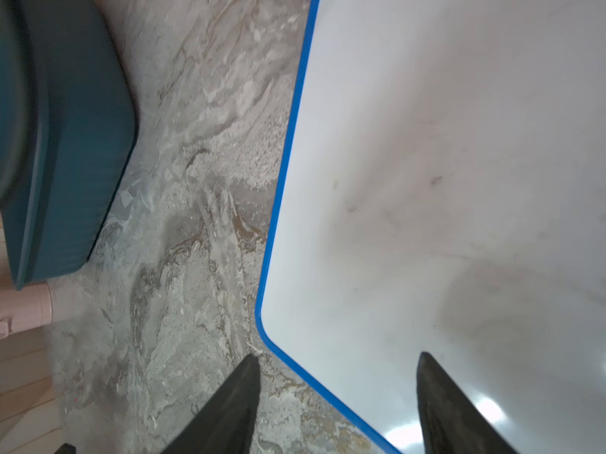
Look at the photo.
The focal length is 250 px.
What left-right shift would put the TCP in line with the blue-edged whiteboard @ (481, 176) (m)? 0.057 meters right.
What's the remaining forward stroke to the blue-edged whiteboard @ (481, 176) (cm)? 3.8 centimeters.
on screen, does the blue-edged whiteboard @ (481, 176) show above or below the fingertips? Above.
